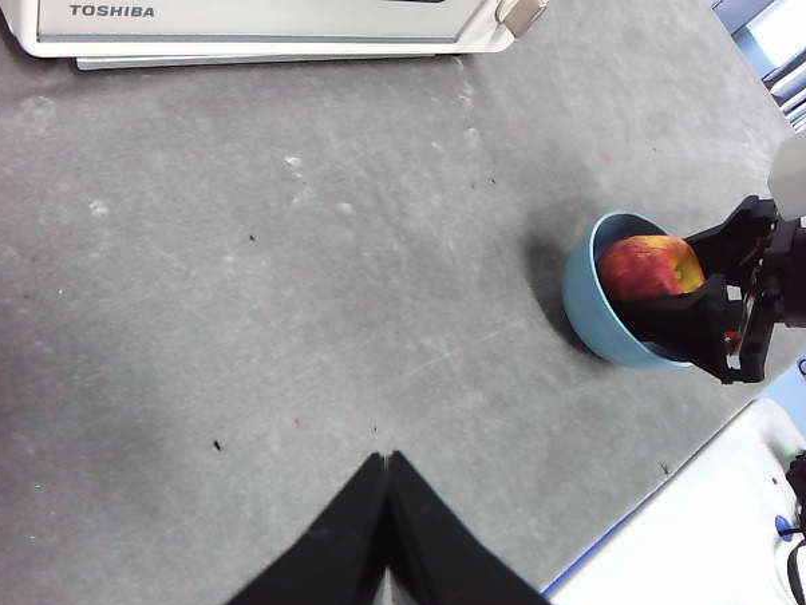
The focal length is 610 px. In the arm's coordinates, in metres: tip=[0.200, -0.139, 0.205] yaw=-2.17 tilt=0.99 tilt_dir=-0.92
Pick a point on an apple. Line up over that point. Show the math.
Apple: at (646, 265)
Where the gripper would land: (205, 598)
Error right in the picture ~ 0.244 m
Error up in the picture ~ 0.207 m
Picture right, in the arm's axes = (cos(yaw), sin(yaw)) = (cos(-2.17), sin(-2.17)) = (-0.564, -0.826)
Picture up, in the arm's axes = (-sin(yaw), cos(yaw)) = (0.826, -0.564)
Move = error right * picture right + error up * picture up = 0.244 * (-0.564, -0.826) + 0.207 * (0.826, -0.564) = (0.033, -0.318) m
New position = tip + move = (0.200, -0.139) + (0.033, -0.318) = (0.233, -0.457) m
Length of the move = sqrt(0.033**2 + (-0.318)**2) = 0.320 m
Lined up before the move (within 0.02 m)? 0.320 >= 0.02, so no
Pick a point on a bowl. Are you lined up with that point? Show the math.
Bowl: at (585, 301)
Where the gripper would land: (205, 598)
Error right in the picture ~ 0.216 m
Error up in the picture ~ 0.189 m
Picture right, in the arm's axes = (cos(yaw), sin(yaw)) = (cos(-2.17), sin(-2.17)) = (-0.564, -0.826)
Picture up, in the arm's axes = (-sin(yaw), cos(yaw)) = (0.826, -0.564)
Move = error right * picture right + error up * picture up = 0.216 * (-0.564, -0.826) + 0.189 * (0.826, -0.564) = (0.034, -0.285) m
New position = tip + move = (0.200, -0.139) + (0.034, -0.285) = (0.234, -0.424) m
Length of the move = sqrt(0.034**2 + (-0.285)**2) = 0.287 m
Lined up (within 0.02 m)? 0.287 >= 0.02, so no
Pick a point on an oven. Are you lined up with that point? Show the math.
Oven: at (259, 20)
Where the gripper would land: (205, 598)
Error right in the picture ~ -0.029 m, ignoring height (the point only appears right of the landing spot because of the viewpoint)
Error up in the picture ~ 0.303 m
Picture right, in the arm's axes = (cos(yaw), sin(yaw)) = (cos(-2.17), sin(-2.17)) = (-0.564, -0.826)
Picture up, in the arm's axes = (-sin(yaw), cos(yaw)) = (0.826, -0.564)
Move = error right * picture right + error up * picture up = -0.029 * (-0.564, -0.826) + 0.303 * (0.826, -0.564) = (0.267, -0.147) m
New position = tip + move = (0.200, -0.139) + (0.267, -0.147) = (0.467, -0.286) m
Length of the move = sqrt(0.267**2 + (-0.147)**2) = 0.305 m
Lined up (within 0.02 m)? 0.305 >= 0.02, so no
